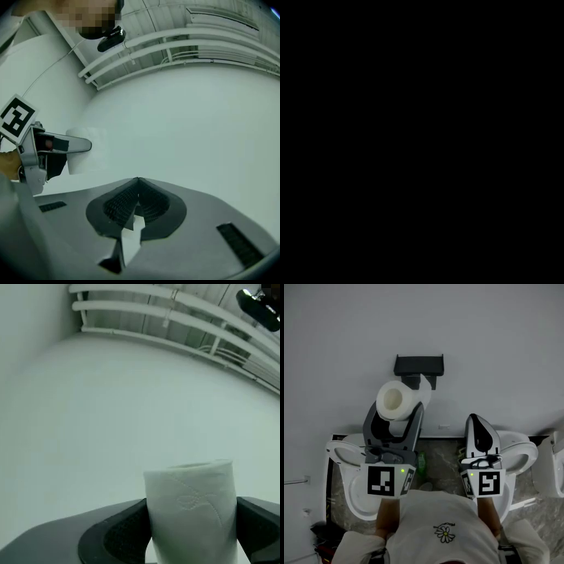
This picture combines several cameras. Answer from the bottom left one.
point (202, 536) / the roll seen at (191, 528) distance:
0.013 m.
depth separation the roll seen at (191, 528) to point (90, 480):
0.306 m.
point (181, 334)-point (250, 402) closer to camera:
Point (250, 402).
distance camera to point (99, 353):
0.892 m.
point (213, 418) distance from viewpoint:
0.572 m.
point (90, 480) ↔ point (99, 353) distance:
0.861 m.
